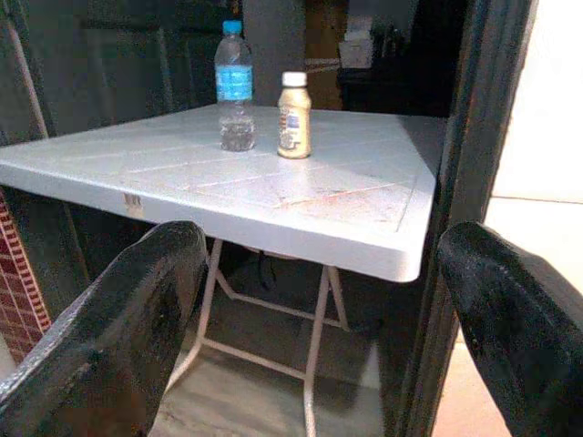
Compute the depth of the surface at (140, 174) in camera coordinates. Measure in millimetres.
523

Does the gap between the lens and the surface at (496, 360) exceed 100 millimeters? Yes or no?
no

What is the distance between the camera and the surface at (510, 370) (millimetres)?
70

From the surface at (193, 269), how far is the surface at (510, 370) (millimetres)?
70

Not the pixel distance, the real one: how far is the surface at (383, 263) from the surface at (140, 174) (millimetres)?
359

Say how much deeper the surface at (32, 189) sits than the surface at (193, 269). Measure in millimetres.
457

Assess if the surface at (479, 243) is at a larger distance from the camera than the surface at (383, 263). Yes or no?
no

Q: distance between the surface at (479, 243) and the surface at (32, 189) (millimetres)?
628

